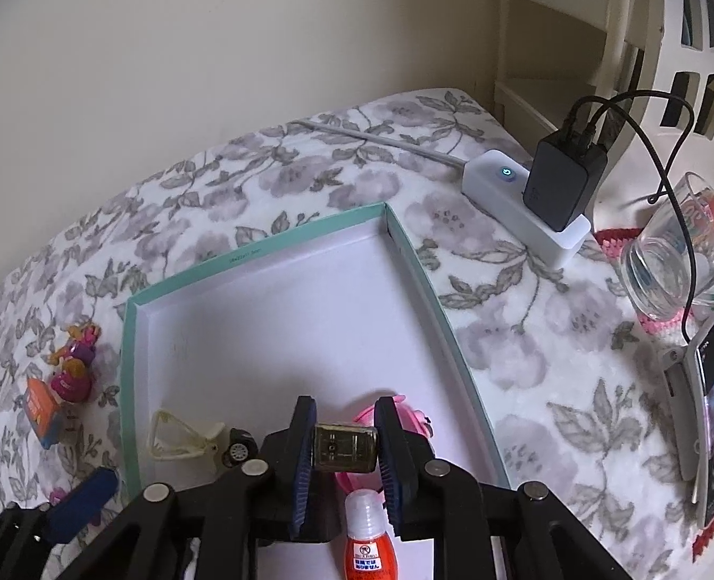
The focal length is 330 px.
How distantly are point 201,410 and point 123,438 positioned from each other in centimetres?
6.4

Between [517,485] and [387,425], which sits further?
[517,485]

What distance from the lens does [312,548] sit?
0.483ft

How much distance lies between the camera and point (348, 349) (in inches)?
8.36

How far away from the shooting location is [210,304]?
0.25 meters

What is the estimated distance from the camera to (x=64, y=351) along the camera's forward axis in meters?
0.22

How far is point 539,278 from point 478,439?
0.13 meters

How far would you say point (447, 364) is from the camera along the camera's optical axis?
0.19 metres

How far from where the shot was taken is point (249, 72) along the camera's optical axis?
337 millimetres

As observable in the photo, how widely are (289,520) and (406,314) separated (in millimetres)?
171

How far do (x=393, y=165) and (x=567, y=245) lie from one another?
17.7 cm

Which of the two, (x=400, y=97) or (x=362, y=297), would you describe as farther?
(x=400, y=97)

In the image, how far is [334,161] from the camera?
1.050 ft

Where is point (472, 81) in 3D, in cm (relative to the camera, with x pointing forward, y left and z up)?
(40.8, -18.0, 32.4)

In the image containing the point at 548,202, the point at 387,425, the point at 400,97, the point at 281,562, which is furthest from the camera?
the point at 400,97

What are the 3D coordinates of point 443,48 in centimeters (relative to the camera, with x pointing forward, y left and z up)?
(36.2, -12.6, 34.6)

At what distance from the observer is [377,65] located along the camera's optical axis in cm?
37.1

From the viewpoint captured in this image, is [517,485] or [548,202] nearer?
[517,485]

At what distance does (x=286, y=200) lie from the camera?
299 mm

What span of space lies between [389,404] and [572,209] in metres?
0.18

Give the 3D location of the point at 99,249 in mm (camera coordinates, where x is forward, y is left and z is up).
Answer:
(322, 327, 61)

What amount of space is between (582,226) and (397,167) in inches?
6.99

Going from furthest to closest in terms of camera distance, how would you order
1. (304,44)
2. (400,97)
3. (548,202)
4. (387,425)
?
1. (400,97)
2. (304,44)
3. (548,202)
4. (387,425)
